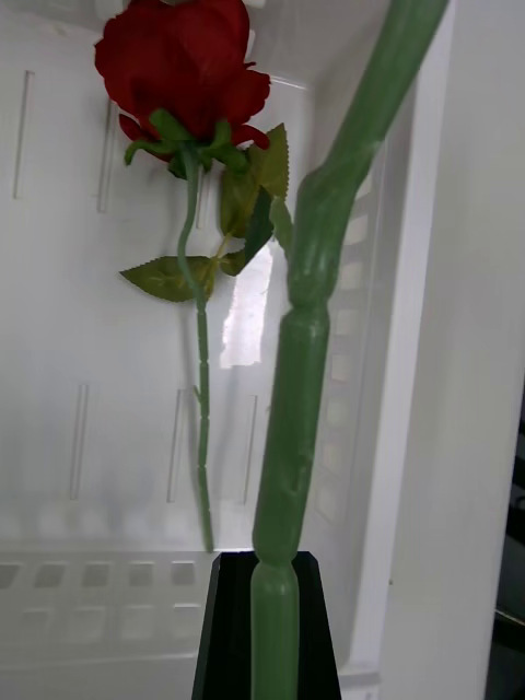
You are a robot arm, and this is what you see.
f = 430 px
<question>For this image, determine the depth of the red flower at pixel (182,66).</question>
<answer>It's about 19.6 centimetres away.</answer>
<question>How far away does pixel (374,534) sit from the point where this was shot?</question>
<answer>It's about 20.0 centimetres away.</answer>
<question>Is pixel (429,190) less than 27 centimetres away from where the picture was taken? Yes or no?</question>
<answer>yes</answer>
